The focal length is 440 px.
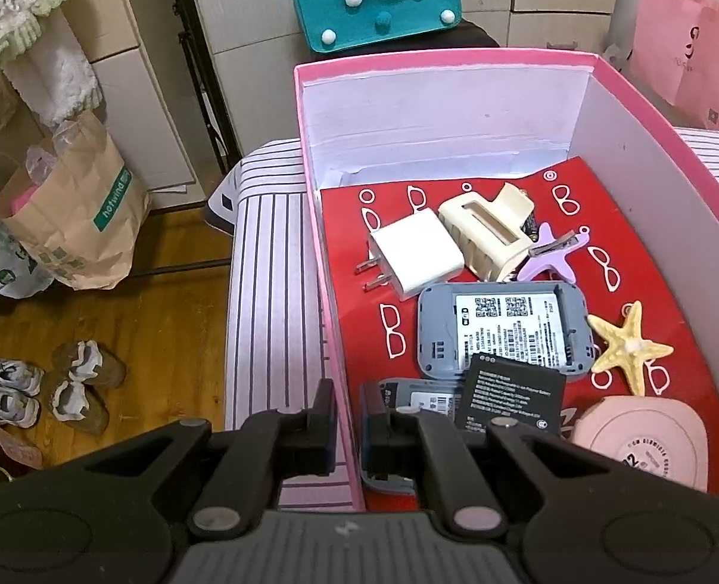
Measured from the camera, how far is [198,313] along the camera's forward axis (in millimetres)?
1065

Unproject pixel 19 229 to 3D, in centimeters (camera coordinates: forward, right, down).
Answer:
(70.8, -69.4, -12.7)

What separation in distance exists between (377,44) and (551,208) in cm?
60.9

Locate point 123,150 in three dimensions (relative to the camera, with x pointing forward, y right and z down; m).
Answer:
(1.063, -0.652, -0.393)

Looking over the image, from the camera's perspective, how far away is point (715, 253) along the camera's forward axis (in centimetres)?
17.7

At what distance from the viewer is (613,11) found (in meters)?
0.898

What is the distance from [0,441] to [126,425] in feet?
1.072

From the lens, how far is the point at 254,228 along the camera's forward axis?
30.1 cm

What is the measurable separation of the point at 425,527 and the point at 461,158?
0.929ft

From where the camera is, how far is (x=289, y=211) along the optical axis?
12.09 inches

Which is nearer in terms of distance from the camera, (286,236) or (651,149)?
(651,149)

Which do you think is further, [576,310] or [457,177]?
[457,177]

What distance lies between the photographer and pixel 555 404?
0.636ft

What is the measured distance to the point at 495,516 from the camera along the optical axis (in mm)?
60

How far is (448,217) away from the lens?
0.257m

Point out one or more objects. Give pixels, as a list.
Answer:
- box [333,336]

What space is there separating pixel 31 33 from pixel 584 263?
94.3cm

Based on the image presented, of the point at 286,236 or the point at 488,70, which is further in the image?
the point at 286,236
